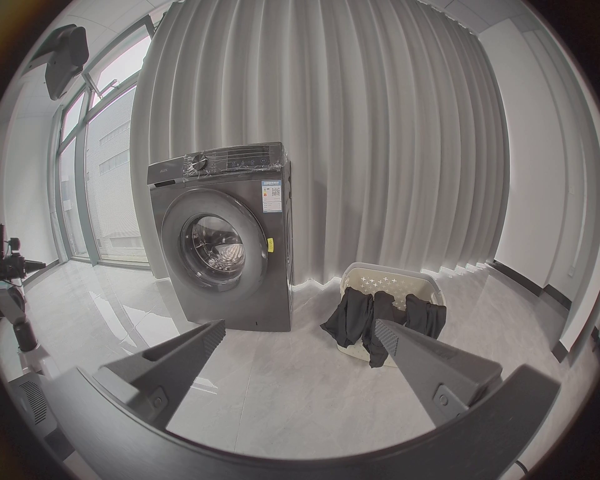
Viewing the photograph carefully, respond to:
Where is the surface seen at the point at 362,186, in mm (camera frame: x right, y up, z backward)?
(382, 331, -937)

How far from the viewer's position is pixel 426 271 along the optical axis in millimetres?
1193

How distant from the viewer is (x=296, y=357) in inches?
24.58

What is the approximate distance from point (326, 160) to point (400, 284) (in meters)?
0.767

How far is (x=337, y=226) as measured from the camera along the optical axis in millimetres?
1071

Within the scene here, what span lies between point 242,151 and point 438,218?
142.9 centimetres

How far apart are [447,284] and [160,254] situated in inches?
94.74

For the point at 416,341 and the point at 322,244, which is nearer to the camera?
the point at 416,341

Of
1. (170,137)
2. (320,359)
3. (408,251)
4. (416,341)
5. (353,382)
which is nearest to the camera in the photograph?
(416,341)

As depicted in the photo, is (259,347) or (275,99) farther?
(275,99)

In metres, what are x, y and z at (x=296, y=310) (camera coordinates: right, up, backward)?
(-0.021, -0.423, -0.931)

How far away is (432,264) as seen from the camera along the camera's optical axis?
3.835 feet

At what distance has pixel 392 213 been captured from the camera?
3.231ft

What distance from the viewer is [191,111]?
0.762m

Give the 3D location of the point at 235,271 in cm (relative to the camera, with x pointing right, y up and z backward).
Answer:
(-27.8, -13.6, -66.3)

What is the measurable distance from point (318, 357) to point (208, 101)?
5.207ft

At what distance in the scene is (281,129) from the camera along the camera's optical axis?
34.59 inches

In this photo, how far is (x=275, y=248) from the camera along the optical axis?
1.980ft

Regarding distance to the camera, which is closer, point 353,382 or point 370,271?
point 353,382

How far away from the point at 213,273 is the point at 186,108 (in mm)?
1093

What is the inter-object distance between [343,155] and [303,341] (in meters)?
1.086

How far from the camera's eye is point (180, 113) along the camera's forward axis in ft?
2.485

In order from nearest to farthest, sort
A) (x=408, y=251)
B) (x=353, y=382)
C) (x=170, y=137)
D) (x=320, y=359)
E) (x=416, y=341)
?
(x=416, y=341)
(x=353, y=382)
(x=320, y=359)
(x=170, y=137)
(x=408, y=251)
